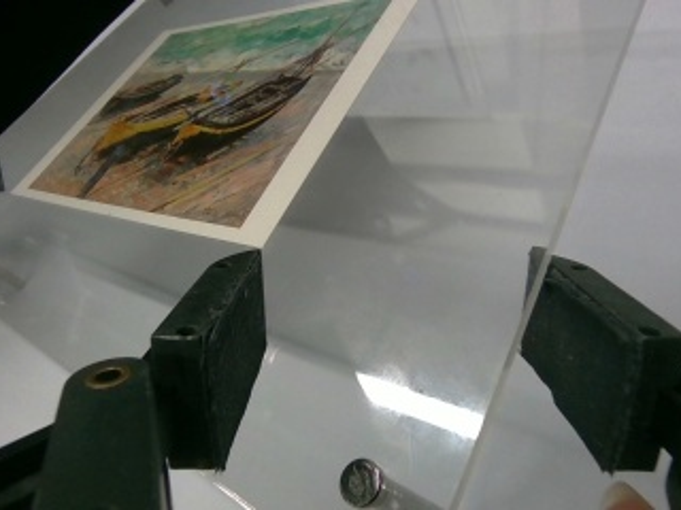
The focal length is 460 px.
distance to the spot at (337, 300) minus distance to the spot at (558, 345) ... 10.9 cm
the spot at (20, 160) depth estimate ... 43.9 cm
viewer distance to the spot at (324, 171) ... 24.4 cm
